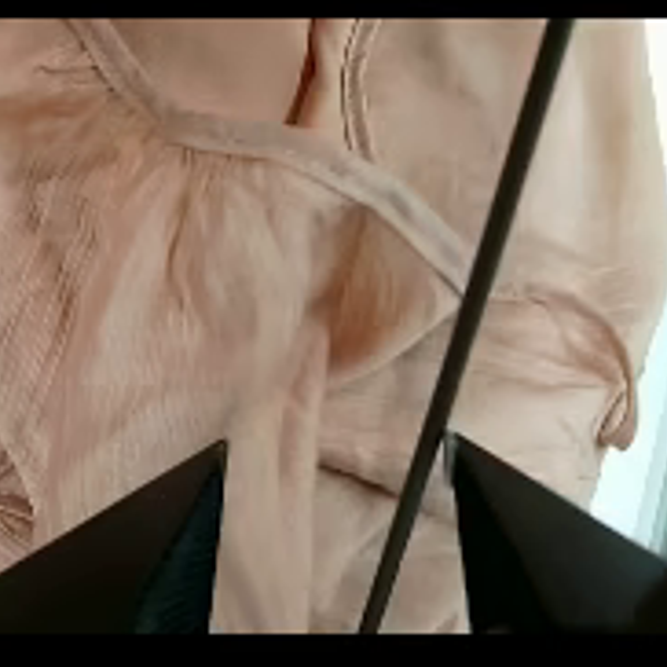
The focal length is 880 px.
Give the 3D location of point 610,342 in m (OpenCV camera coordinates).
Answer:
(0.089, 0.003, 0.285)

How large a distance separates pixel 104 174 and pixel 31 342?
1.75 inches

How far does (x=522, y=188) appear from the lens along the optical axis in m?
0.30

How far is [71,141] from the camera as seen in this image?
0.22 m

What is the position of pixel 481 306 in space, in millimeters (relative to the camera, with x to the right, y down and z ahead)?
(45, -8, 270)

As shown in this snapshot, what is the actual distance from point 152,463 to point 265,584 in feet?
0.17

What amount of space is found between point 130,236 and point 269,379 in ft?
0.14

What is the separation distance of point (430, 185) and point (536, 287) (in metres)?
0.05

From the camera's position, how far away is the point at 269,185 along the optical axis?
0.18m

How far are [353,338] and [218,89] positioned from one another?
0.256ft

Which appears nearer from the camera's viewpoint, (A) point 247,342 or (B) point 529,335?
(A) point 247,342

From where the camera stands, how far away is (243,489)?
0.21 m

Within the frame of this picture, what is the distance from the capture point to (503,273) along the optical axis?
0.28m

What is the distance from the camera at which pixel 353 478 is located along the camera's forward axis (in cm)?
24.3

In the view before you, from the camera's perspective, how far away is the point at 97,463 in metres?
0.19

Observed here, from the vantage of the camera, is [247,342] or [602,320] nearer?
[247,342]

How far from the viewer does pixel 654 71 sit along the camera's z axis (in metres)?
0.35

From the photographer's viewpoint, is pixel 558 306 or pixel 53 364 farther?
pixel 558 306

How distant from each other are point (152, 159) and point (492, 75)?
13.9 centimetres

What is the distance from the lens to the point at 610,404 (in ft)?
0.93

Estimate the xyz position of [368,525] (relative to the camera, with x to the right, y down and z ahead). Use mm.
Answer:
(10, 54, 247)
